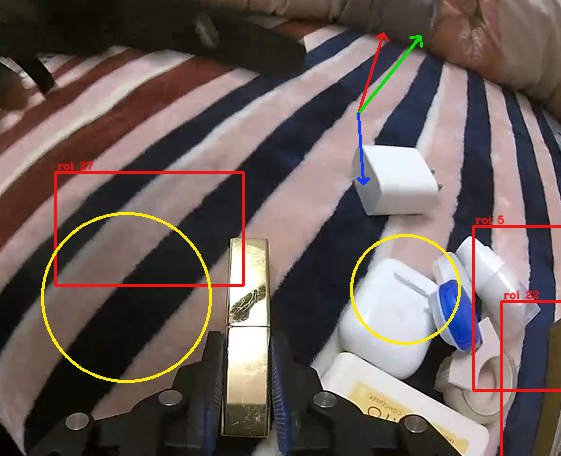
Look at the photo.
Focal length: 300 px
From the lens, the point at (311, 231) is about 16.4 centimetres away.
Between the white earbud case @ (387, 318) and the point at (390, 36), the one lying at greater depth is the point at (390, 36).
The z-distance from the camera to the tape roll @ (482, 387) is 11.0 centimetres.
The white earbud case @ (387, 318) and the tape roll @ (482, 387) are 6.9 centimetres apart.
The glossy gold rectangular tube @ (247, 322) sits 11.6 centimetres from the camera.
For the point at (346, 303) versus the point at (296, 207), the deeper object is the point at (296, 207).
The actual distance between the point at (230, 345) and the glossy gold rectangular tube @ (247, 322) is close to 1.2 centimetres.
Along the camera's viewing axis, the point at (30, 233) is 15.7 centimetres out.
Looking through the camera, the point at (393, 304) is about 12.1 centimetres away.
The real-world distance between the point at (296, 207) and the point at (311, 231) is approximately 1.8 centimetres.
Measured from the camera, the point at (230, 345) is 11.0 centimetres away.
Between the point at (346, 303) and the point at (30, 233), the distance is 20.8 centimetres.
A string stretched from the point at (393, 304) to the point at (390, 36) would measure 49.0 centimetres.
